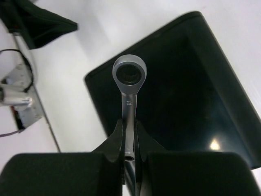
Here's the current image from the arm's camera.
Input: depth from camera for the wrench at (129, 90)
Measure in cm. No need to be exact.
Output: 11 centimetres
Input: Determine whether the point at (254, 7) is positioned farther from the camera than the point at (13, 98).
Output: nope
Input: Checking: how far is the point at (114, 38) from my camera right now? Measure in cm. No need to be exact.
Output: 42 centimetres
